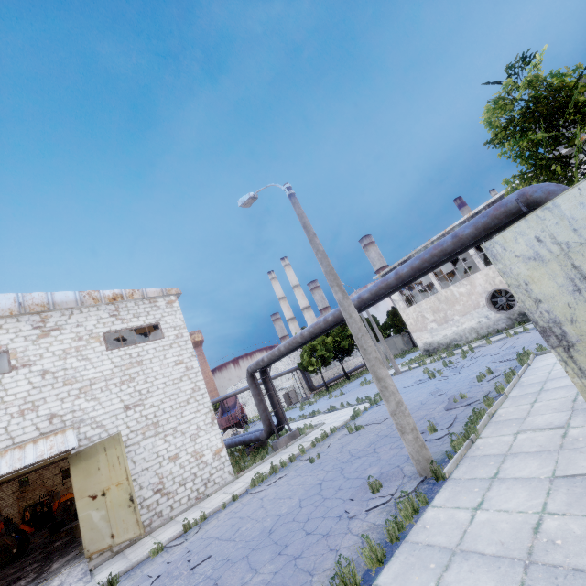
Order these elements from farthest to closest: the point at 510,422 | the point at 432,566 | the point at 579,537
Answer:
the point at 510,422, the point at 432,566, the point at 579,537

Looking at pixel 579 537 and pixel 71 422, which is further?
pixel 71 422

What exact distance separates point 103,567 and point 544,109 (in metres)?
21.8

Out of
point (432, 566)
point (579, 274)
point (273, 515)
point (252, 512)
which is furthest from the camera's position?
point (252, 512)

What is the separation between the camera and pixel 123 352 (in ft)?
50.6

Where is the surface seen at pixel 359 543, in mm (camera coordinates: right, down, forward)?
(1287, 4854, 5680)

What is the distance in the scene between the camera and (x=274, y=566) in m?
6.17

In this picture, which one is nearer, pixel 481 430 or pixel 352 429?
pixel 481 430

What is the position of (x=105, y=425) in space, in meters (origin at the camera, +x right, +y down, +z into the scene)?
(-8.70, 6.15, 13.62)

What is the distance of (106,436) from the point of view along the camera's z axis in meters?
13.5

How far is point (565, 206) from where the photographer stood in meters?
3.50

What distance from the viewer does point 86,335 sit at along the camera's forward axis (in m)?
14.9

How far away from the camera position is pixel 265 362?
1722cm

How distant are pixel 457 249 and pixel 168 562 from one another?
41.7 feet

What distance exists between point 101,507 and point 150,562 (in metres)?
3.86

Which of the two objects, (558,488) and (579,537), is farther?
(558,488)

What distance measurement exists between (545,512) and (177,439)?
14.9 m

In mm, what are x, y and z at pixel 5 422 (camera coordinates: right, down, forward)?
(-11664, 5265, 11906)

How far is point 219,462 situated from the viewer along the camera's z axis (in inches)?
610

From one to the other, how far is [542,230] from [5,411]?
1806 cm

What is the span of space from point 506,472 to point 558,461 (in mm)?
911

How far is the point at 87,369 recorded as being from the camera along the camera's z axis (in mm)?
14219

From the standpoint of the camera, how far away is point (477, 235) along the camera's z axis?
8.41 meters
